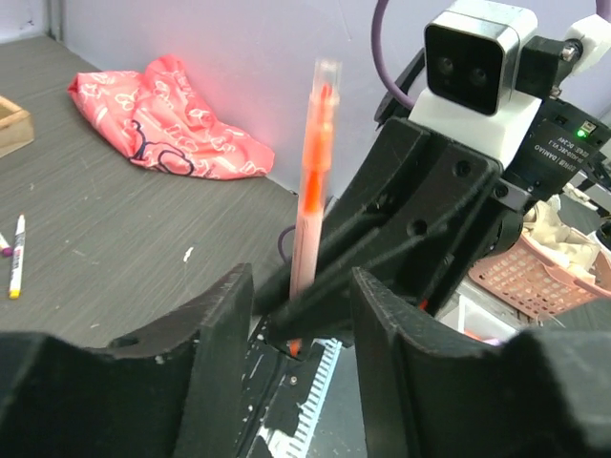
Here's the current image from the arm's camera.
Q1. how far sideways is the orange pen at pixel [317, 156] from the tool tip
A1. 6 millimetres to the right

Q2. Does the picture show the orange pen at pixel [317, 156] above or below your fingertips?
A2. above

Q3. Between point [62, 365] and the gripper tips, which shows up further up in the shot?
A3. the gripper tips

